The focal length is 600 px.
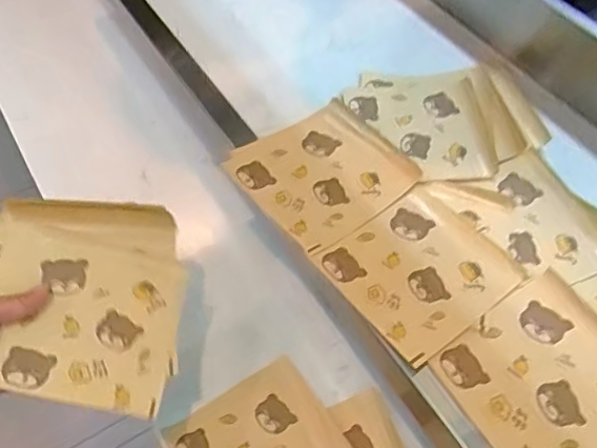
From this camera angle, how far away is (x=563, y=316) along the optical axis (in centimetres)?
50.6

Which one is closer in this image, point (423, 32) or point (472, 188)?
point (472, 188)

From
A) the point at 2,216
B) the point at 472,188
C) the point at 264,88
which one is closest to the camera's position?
the point at 2,216

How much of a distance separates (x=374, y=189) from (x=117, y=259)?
0.252m

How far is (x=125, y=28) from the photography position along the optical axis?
986 mm

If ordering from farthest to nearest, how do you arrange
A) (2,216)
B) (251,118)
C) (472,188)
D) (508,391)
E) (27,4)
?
1. (27,4)
2. (251,118)
3. (472,188)
4. (2,216)
5. (508,391)

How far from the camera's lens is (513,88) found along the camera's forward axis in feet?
2.155

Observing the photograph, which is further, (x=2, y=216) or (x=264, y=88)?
(x=264, y=88)

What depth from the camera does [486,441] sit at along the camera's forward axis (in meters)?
0.442

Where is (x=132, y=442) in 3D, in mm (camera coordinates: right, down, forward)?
(-370, 488, 1354)

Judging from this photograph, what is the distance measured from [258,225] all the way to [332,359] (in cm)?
19.7

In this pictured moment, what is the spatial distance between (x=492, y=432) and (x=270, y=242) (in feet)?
1.100

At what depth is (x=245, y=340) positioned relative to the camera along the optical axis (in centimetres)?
63.7

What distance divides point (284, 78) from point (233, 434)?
1.324 ft

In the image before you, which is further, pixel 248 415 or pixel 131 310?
pixel 248 415

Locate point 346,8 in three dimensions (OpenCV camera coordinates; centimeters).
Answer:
(6.1, -27.3, 76.8)

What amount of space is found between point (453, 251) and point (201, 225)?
0.339 metres

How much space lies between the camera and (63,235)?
0.529 meters

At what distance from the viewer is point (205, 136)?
2.690 ft

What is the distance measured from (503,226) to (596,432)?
0.191 meters

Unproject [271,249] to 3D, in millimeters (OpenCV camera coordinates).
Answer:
(-31, 29, 691)

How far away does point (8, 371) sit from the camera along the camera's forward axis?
0.477m

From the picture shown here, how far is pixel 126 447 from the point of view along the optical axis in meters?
1.349
